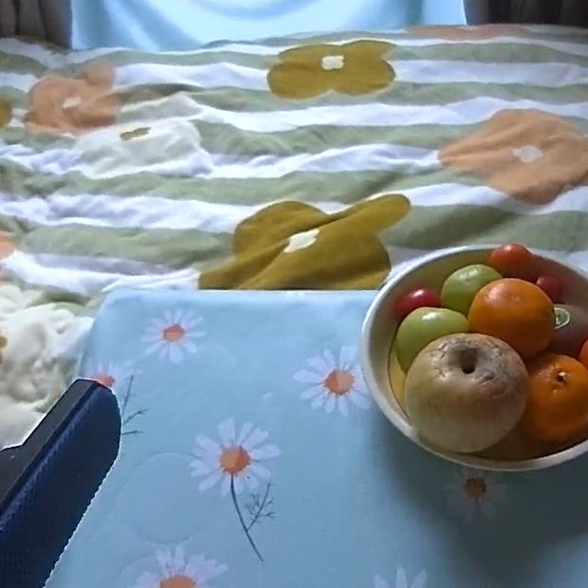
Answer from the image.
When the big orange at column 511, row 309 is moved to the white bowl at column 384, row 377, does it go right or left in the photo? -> left
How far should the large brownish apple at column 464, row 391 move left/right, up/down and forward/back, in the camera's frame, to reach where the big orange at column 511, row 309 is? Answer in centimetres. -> right 3.8 cm, then up 3.6 cm, then forward 5.3 cm
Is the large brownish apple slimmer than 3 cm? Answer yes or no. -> no
